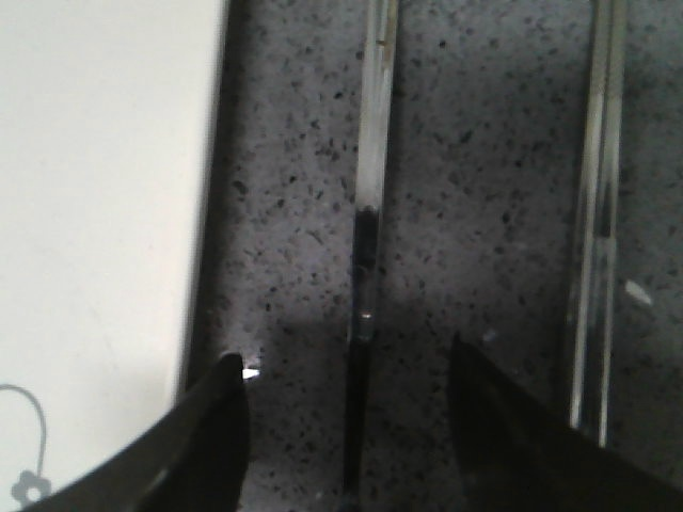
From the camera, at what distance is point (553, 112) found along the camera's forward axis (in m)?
0.136

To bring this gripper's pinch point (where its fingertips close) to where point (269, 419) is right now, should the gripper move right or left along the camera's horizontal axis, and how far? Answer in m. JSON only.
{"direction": "left", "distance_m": 0.021}

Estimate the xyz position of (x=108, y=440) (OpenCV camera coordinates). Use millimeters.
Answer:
(-60, 52, 139)

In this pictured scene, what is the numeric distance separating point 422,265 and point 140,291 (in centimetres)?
7.5

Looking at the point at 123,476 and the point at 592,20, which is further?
the point at 592,20

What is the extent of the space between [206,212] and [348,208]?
0.127ft

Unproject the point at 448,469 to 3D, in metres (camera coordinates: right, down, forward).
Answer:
(0.028, 0.057, 0.133)

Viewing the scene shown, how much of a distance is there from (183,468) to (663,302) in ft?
0.388

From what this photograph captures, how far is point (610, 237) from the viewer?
132 millimetres

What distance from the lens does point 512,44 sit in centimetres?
13.8

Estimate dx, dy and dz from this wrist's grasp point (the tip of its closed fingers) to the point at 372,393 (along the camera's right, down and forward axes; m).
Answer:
(0.006, 0.007, 0.019)

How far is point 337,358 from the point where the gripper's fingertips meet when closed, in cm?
2.1

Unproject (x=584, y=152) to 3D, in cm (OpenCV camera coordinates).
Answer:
(6.3, -2.3, 13.5)

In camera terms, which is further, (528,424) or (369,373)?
(369,373)

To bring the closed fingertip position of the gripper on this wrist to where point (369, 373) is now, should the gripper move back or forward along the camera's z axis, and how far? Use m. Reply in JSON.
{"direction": "forward", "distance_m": 0.019}

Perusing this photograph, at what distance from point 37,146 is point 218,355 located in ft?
0.251

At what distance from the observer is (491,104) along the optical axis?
0.138 metres

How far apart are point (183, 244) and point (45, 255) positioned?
4.2 centimetres

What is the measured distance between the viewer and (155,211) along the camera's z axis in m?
0.142

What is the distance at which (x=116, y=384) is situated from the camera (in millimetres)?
140

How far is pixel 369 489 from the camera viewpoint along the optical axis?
13.4 centimetres

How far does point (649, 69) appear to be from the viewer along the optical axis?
13.5 centimetres

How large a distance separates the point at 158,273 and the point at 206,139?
0.127 feet

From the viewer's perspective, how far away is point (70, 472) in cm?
14.0
